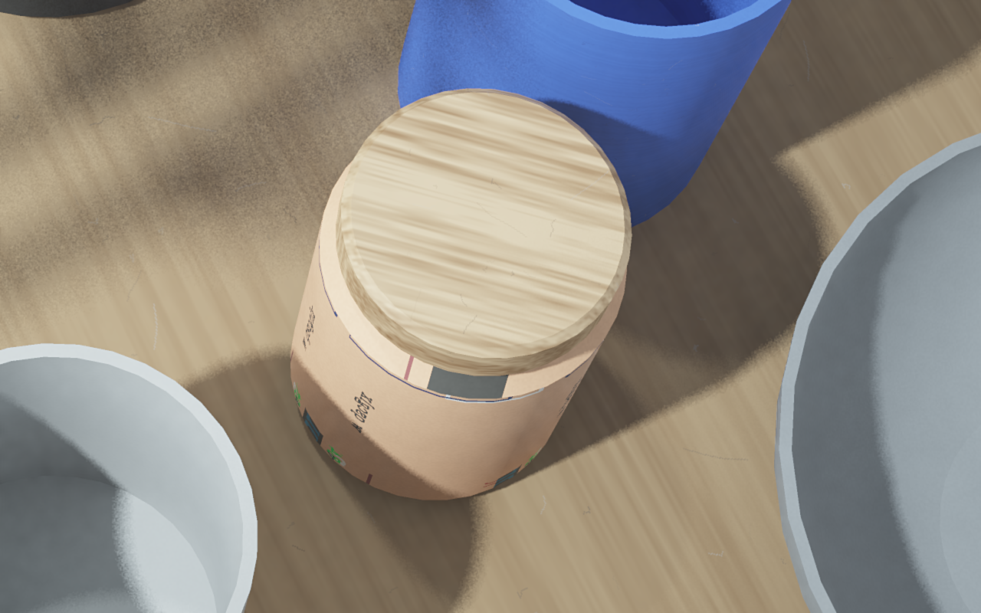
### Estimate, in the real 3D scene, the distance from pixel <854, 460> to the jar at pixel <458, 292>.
About 0.142 m.

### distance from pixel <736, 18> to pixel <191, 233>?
I'd say 0.160 m.

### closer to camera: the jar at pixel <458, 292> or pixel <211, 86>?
The jar at pixel <458, 292>, I think.

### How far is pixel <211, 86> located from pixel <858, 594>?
They're about 0.211 m apart.

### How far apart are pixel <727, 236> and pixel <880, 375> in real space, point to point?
That's roughly 0.057 m.

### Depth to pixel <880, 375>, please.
Close to 0.649 m.

